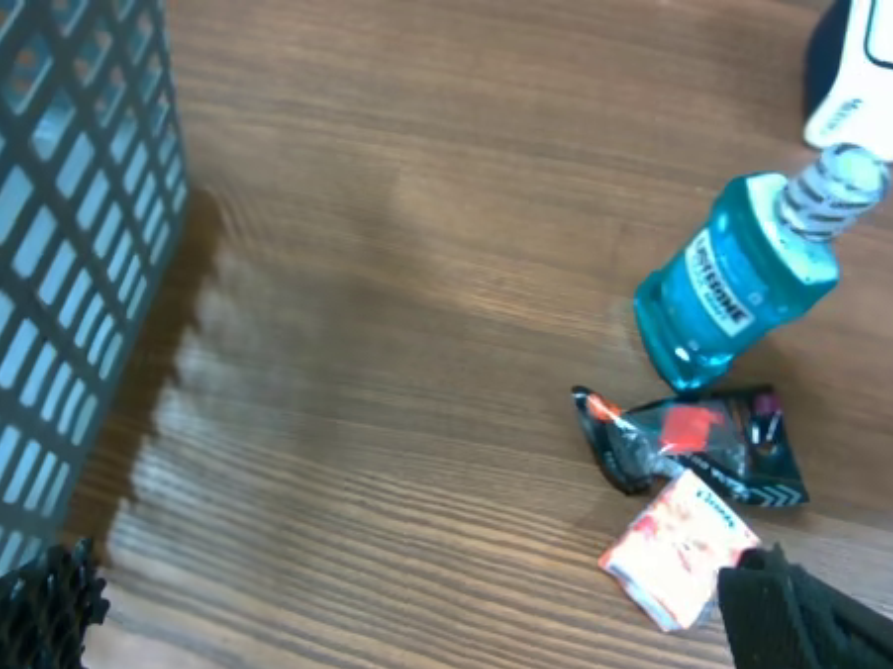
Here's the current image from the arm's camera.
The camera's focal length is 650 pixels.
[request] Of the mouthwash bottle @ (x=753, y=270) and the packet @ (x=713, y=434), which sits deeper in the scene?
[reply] The packet
